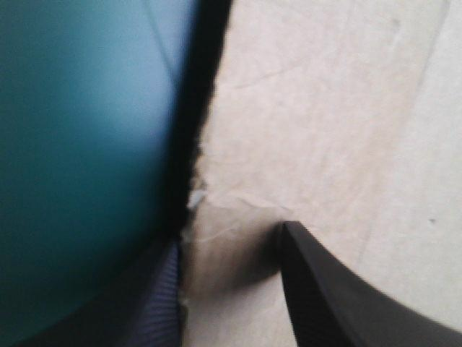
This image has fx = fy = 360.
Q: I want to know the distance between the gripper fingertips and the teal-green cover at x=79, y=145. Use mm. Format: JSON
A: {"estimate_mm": 60}
